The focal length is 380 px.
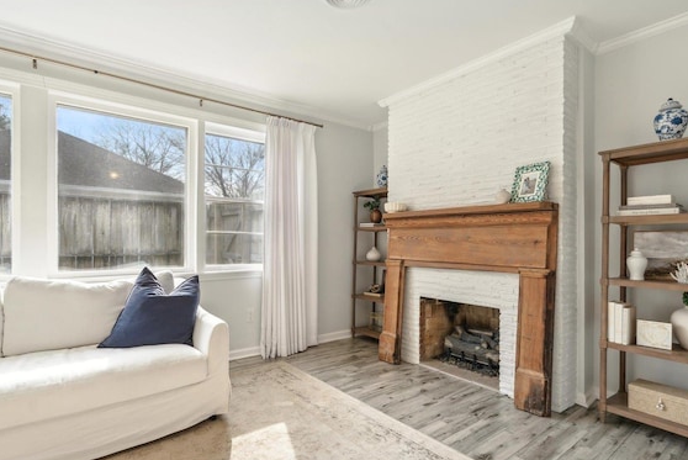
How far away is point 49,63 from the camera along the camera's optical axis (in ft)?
8.74

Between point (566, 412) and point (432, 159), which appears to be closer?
point (566, 412)

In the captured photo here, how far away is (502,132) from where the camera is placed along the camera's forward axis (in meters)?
2.88

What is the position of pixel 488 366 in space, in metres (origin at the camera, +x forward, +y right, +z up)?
(3.20, 1.22, -1.16)

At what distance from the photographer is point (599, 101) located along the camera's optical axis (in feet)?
9.25

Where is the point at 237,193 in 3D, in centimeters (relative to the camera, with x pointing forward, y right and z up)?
(370, -106, 36)

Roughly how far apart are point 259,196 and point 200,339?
1835 millimetres

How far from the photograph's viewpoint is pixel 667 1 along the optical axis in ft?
7.64

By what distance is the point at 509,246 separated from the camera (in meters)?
2.73

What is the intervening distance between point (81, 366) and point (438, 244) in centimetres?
258

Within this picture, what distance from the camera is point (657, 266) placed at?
2.44 metres

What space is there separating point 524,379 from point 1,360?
123 inches

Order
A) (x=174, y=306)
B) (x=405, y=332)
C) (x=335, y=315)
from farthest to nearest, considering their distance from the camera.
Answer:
1. (x=335, y=315)
2. (x=405, y=332)
3. (x=174, y=306)

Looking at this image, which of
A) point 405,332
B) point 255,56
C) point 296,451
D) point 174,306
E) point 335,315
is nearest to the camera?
point 296,451

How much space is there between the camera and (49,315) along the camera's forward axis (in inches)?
87.7

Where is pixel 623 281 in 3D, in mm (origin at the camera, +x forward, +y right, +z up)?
(2325, 1678, -314)

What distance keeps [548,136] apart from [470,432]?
197 centimetres

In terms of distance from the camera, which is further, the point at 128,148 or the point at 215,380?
the point at 128,148

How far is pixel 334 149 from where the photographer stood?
4.27m

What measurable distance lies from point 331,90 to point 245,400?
2.74 metres

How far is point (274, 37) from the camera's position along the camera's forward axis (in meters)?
2.63

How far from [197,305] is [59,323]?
0.81 meters
